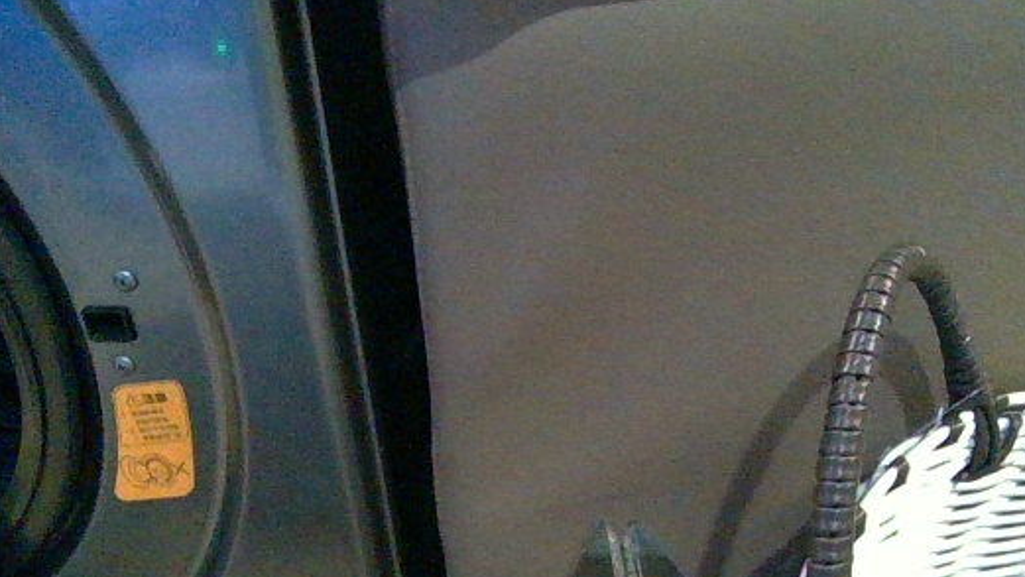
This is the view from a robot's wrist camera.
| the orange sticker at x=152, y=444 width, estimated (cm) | 3.6 |
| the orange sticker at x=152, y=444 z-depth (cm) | 34.5 |
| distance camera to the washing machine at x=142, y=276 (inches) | 11.9 |
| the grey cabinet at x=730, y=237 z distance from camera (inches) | 11.8 |
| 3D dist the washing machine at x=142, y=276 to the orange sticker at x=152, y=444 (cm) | 8.3 |
